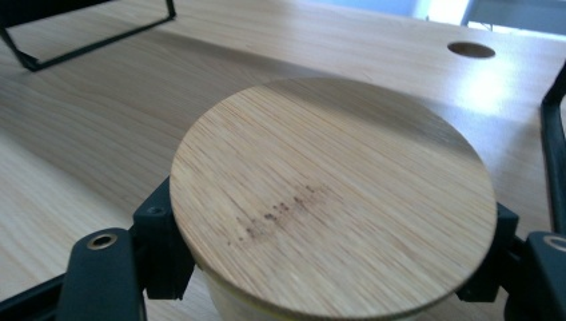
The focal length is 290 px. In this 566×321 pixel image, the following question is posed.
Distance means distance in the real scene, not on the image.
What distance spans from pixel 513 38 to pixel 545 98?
0.172 metres

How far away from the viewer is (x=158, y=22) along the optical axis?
407 millimetres

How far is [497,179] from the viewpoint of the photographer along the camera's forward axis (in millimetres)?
183

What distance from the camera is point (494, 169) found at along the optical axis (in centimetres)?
19.0

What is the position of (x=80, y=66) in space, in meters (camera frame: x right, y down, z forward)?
(-0.216, -0.100, 0.309)

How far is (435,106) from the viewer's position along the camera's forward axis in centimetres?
24.7

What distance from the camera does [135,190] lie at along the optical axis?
17.8 cm

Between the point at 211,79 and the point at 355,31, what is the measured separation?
21.0cm

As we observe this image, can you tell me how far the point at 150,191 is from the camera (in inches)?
6.99

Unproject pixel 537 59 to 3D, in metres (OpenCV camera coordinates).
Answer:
(0.279, -0.110, 0.315)

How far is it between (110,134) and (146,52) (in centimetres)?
15.4

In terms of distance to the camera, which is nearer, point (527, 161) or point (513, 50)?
point (527, 161)

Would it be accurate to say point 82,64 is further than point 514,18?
No

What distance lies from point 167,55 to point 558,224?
36.2 centimetres

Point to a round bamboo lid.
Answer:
(347, 166)

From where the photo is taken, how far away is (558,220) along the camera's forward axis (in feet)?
0.520

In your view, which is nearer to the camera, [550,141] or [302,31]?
[550,141]

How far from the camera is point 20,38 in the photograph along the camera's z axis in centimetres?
37.2
